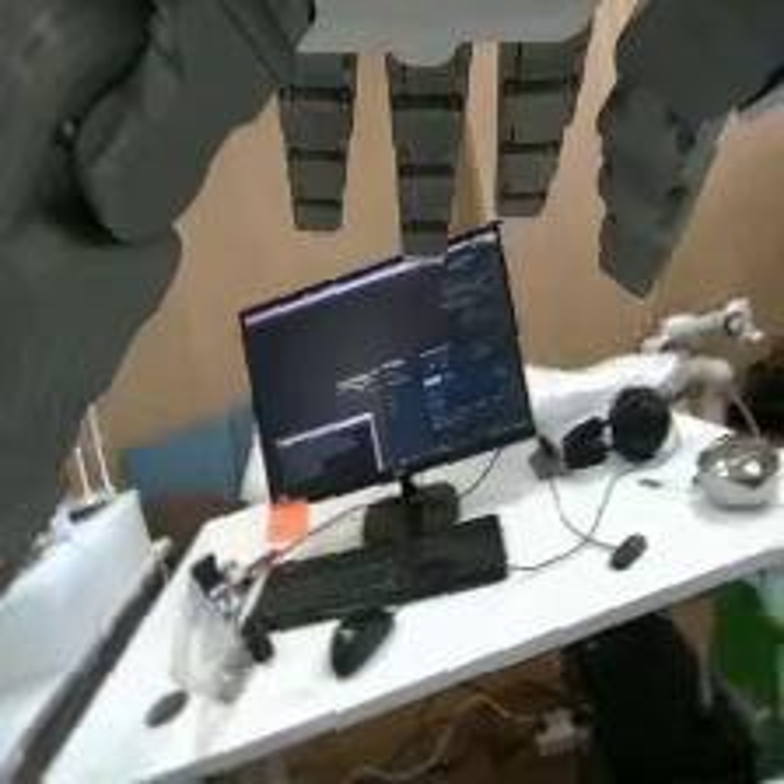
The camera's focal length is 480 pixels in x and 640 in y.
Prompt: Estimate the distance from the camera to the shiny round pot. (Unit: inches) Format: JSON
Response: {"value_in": 28.1}

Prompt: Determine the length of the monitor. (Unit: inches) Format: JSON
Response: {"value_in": 20.8}

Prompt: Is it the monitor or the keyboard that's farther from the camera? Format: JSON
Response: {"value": "monitor"}

